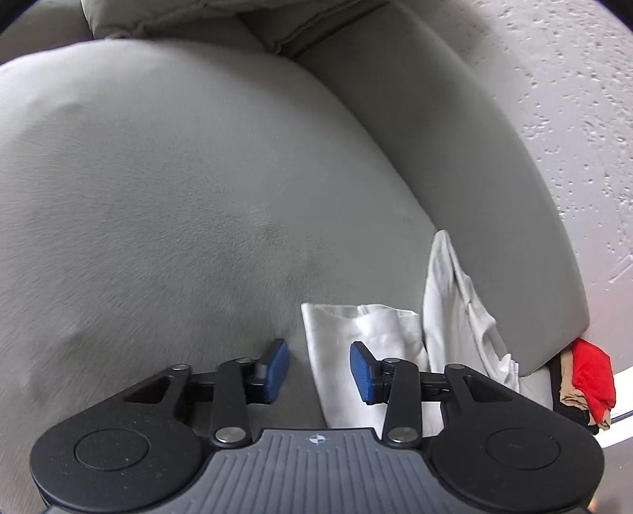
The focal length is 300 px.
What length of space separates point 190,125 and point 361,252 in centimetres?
18.2

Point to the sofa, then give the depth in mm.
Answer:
(166,190), 147 mm

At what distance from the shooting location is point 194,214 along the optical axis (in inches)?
6.12

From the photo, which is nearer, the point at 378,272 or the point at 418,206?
the point at 378,272

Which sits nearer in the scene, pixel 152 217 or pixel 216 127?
pixel 152 217

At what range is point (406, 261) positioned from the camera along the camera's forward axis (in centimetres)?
33.3

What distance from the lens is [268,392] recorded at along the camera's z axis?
0.325 feet

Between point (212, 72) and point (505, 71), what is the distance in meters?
0.601

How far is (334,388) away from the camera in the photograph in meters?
0.166

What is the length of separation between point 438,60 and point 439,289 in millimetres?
423

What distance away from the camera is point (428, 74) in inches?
16.39

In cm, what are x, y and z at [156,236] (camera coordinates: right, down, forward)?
(-8.5, -2.2, 13.2)

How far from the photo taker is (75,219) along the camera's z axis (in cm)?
10.2

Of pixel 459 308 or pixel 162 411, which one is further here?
pixel 459 308

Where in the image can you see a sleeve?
(356,340)

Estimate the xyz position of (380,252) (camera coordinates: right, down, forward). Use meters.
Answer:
(0.057, -0.028, 0.297)

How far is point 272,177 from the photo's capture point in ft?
0.731

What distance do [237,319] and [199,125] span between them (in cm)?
15.0

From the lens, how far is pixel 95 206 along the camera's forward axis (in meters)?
0.112
